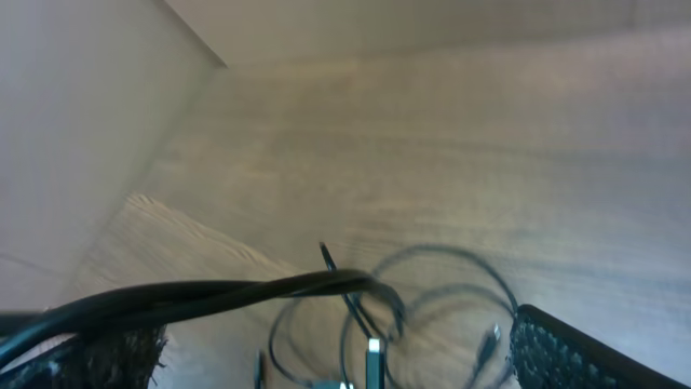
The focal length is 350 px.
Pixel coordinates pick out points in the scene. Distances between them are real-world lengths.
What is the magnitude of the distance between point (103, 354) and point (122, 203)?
0.894 metres

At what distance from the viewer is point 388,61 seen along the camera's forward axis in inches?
22.35

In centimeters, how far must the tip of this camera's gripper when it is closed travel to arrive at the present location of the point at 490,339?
25.9

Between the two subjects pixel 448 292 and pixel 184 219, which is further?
pixel 184 219

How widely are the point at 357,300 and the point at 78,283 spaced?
2.261 ft

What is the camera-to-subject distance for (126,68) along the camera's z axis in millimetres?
784

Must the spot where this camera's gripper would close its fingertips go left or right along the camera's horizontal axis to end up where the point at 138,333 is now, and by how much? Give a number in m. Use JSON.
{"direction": "left", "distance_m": 0.048}

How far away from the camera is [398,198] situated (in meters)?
0.422

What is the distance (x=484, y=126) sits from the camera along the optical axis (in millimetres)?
410

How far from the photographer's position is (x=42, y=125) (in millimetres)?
696

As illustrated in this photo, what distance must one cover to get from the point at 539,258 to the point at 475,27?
1.042 feet

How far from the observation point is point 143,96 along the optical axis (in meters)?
0.825

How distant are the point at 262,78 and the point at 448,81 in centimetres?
44.5

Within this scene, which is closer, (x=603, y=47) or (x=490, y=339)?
(x=490, y=339)

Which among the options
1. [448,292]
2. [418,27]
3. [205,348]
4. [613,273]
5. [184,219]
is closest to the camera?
[613,273]

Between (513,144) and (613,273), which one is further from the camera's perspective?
(513,144)

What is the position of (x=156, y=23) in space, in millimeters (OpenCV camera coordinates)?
(-432, -393, 804)

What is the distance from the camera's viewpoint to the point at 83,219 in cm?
78.5

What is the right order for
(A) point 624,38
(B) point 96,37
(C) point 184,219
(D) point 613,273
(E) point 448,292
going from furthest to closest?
(B) point 96,37, (C) point 184,219, (A) point 624,38, (E) point 448,292, (D) point 613,273

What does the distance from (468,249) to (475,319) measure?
0.223 ft

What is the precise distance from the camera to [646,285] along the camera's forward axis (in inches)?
10.40

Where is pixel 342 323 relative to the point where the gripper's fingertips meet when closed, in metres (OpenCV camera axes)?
(0.001, 0.107, 0.284)

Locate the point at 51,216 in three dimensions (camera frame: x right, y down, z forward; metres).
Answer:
(-0.624, 0.051, 0.742)

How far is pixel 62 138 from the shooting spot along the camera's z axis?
72.5 cm

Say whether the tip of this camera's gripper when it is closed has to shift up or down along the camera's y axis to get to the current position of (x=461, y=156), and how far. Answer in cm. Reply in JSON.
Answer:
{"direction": "up", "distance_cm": 7.7}

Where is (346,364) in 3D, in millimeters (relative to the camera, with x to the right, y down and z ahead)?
(4, 175, 355)

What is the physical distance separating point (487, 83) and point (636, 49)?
0.480 ft
